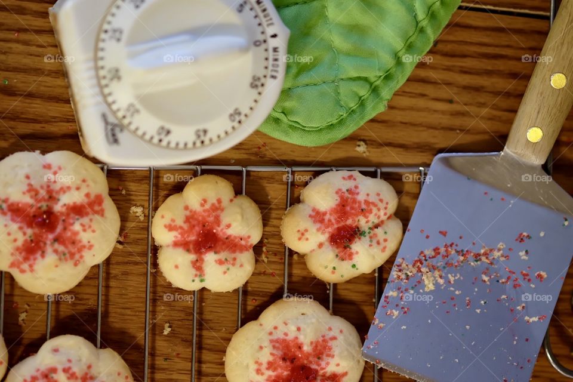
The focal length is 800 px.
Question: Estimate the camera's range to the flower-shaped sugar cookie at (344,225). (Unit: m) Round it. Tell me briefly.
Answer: I'd say 0.28 metres.

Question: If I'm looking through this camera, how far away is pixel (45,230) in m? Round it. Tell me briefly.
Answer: Its depth is about 0.26 metres.

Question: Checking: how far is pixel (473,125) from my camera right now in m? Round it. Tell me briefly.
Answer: Somewhere near 0.29 metres.

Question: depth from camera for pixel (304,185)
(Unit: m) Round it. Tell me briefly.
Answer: I'd estimate 0.28 metres.

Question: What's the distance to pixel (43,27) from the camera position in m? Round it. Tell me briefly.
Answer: Approximately 0.27 metres.

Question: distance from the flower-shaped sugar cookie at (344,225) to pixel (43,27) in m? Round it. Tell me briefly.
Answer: ~0.12 metres

